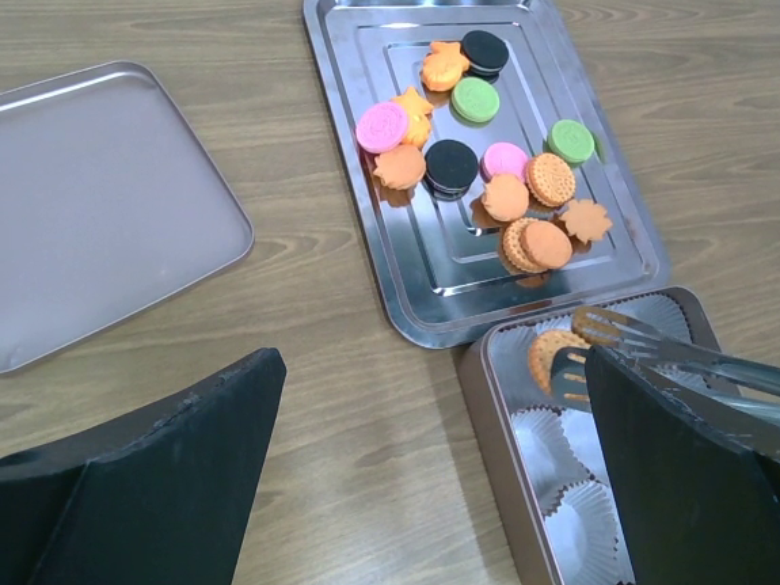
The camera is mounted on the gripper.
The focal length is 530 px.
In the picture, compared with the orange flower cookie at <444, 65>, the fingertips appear lower.
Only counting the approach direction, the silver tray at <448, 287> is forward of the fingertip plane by 18.8cm.
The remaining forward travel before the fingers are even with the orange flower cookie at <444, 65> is 37.6cm.
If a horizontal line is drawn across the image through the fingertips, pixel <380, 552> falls below it.
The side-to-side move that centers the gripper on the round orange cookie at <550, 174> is 9.9cm right.
